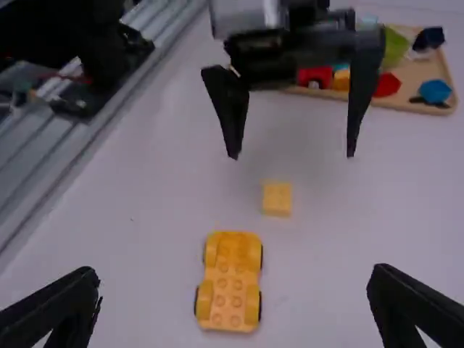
The breadth of the pale yellow block at pixel column 278, row 192 is about 33 mm.
Relative to the camera, the pale yellow block at pixel column 278, row 192 sits at a depth of 335 mm.
